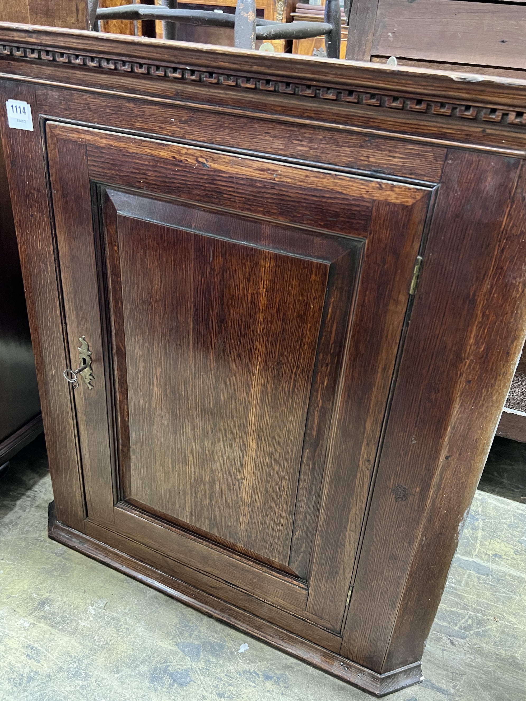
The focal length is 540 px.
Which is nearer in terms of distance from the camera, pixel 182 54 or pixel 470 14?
pixel 182 54

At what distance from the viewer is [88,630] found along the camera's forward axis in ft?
3.67

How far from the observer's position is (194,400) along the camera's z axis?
963mm

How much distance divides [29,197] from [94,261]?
15cm

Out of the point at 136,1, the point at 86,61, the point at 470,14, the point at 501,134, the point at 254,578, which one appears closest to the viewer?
the point at 501,134

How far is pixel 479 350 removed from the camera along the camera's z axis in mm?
704

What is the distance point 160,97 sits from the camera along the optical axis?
72cm

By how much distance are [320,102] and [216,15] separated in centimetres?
90

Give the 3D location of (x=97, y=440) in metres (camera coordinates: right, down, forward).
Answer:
(-0.34, 0.19, 1.11)

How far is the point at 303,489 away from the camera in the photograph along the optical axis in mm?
944

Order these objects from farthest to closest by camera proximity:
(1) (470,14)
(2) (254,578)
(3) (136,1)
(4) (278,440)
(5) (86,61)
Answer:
1. (3) (136,1)
2. (1) (470,14)
3. (2) (254,578)
4. (4) (278,440)
5. (5) (86,61)

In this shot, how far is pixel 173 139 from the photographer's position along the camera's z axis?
743 mm

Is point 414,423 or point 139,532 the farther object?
point 139,532

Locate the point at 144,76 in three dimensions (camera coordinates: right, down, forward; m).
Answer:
(-0.16, -0.37, 0.71)

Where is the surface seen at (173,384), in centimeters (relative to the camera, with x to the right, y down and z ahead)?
(-16, 6, 97)

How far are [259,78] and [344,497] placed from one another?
0.64 m

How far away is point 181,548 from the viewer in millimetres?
1148

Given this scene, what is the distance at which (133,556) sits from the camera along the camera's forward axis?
1.23 m

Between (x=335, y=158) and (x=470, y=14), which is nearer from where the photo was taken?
(x=335, y=158)

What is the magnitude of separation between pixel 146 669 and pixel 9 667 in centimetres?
26

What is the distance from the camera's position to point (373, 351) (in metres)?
0.76

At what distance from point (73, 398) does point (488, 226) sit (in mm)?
824

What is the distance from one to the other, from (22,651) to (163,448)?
1.60 feet
